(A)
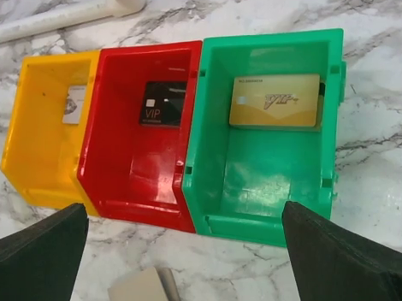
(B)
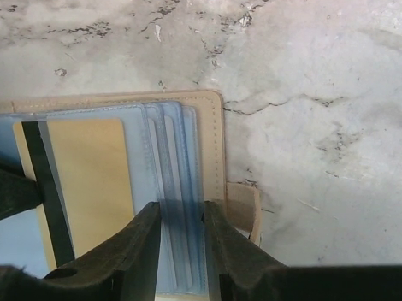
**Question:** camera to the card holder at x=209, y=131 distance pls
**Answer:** Maybe 14.4 centimeters.

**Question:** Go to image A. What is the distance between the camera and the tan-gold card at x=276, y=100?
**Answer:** The camera is 33.7 centimeters from the tan-gold card at x=276, y=100.

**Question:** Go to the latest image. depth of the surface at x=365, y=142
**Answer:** It's about 13.3 centimeters away.

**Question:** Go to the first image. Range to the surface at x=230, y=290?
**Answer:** 33.3 centimeters from the camera.

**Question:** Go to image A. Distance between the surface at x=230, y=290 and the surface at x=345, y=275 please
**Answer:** I'd say 27.1 centimeters.

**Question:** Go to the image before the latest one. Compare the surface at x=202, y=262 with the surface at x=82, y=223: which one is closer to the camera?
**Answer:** Pretty sure it's the surface at x=82, y=223.

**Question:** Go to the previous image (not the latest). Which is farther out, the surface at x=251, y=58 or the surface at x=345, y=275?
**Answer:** The surface at x=251, y=58 is the farther one.

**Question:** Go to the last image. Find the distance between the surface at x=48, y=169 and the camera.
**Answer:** The camera is 16.1 centimeters from the surface at x=48, y=169.

